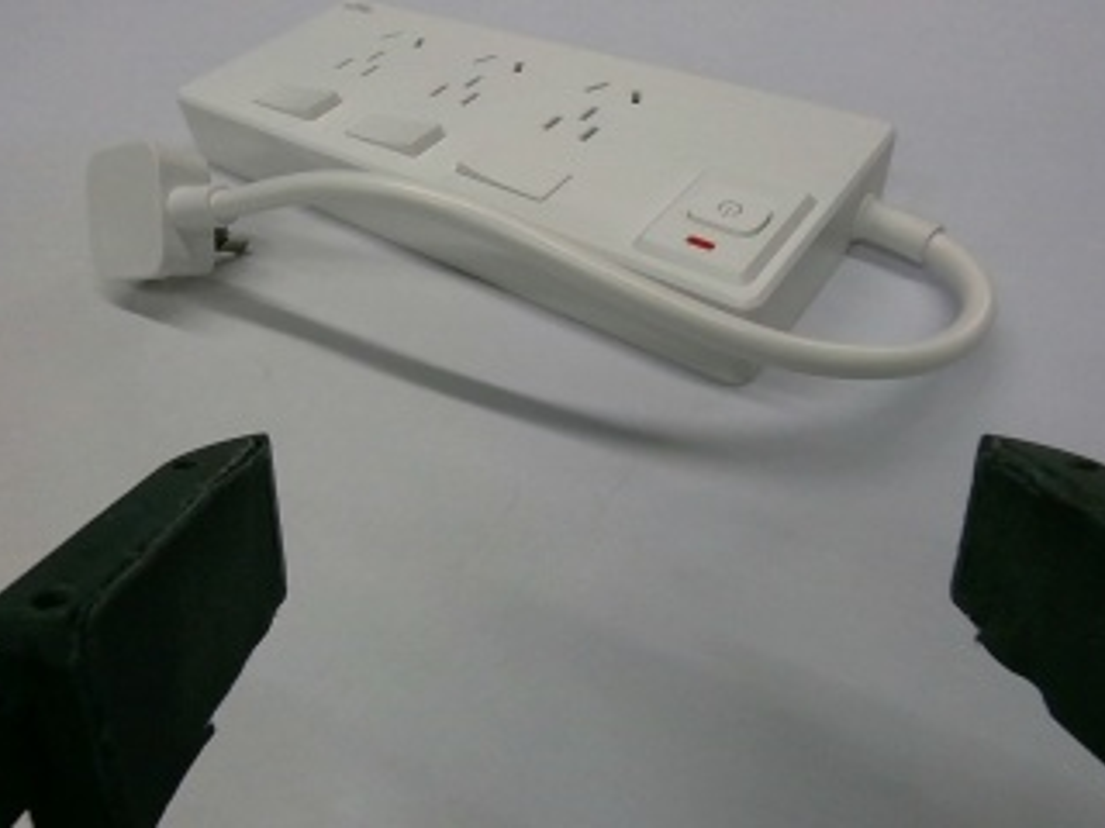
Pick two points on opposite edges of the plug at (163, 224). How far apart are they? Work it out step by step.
Real size ~ 3.2 cm
Endpoints: (158, 148), (167, 275)
Size in the image = sqrt((167 - 158)**2 + (275 - 148)**2) = 127 px
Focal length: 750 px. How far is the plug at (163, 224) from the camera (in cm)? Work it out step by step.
Depth = focal length * real size / size in the image = 750 * 3.2 / 127 = 18.9 cm
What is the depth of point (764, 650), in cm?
13.2
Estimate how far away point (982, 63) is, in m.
0.262
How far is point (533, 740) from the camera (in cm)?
12.6
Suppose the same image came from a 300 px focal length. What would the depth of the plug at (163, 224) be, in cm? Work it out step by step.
Depth = focal length * real size / size in the image = 300 * 3.2 / 127 = 7.6 cm
